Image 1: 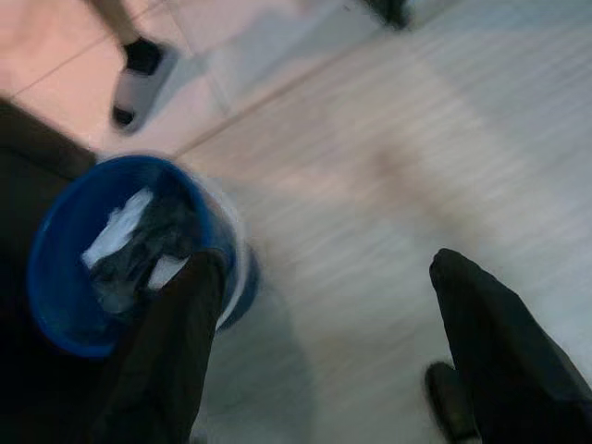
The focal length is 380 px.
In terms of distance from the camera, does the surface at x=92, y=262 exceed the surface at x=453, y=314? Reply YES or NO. YES
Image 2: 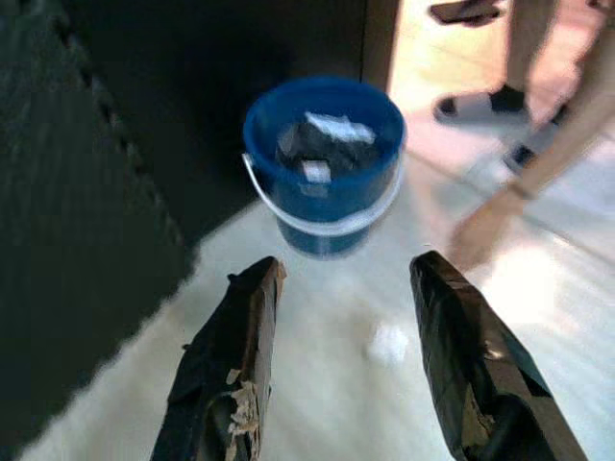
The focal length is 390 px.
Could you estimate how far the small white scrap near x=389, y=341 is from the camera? 72.0 cm
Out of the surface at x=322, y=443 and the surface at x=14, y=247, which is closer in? the surface at x=14, y=247
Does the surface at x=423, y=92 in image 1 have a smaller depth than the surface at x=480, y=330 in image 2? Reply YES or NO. NO
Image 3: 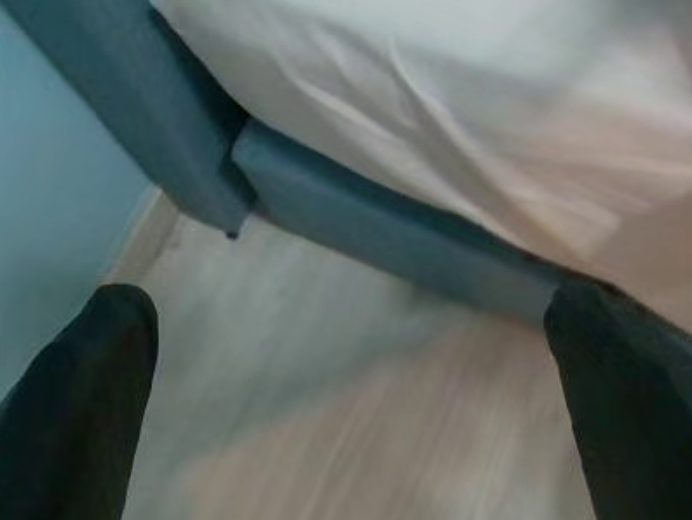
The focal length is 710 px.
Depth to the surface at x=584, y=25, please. 32.0 cm
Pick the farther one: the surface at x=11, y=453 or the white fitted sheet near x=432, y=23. the white fitted sheet near x=432, y=23
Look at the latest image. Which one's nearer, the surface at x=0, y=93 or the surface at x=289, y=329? the surface at x=0, y=93
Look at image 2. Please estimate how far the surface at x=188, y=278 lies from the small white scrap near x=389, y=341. 42.8 cm
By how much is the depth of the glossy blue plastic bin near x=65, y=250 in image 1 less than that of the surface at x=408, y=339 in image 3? 11.3 cm
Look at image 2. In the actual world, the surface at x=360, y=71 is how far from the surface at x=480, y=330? 91.2 cm
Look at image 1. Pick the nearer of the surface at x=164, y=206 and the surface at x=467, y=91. the surface at x=164, y=206
